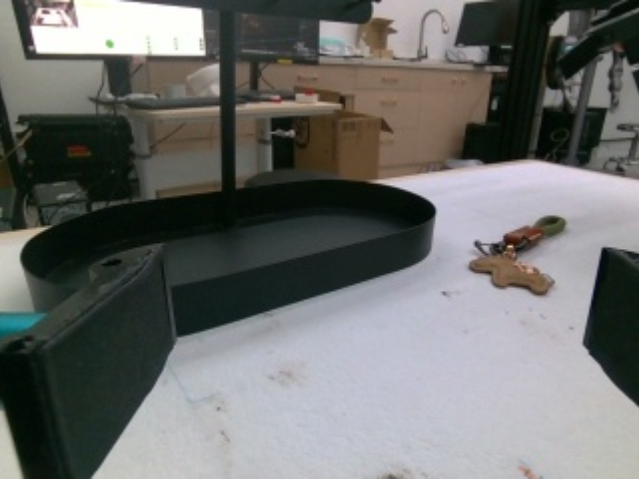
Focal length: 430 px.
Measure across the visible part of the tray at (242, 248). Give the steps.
True size ≈ 24.9 cm
Opposite edges: (28, 287), (431, 230)
Apparent size = √((431 - 28)² + (287 - 230)²) = 407 px
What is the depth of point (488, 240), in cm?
37.4
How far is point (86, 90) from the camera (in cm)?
259.3
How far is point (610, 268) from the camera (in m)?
0.09
